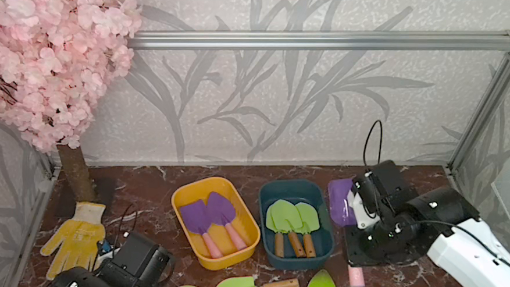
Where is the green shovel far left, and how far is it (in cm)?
(276, 215), 110.8 cm
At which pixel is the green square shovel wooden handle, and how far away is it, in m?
(274, 219), 1.095 m
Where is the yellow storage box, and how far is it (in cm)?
(214, 223), 109.2 cm
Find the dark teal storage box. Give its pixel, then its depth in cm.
(297, 192), 115.6 cm
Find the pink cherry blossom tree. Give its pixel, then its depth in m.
(35, 28), 0.671 m
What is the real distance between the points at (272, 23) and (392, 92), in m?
0.372
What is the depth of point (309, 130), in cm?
119.4
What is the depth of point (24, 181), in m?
1.154
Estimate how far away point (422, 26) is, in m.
0.967
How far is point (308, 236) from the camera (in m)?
1.061
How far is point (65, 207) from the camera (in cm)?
113.6
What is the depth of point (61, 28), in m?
0.733
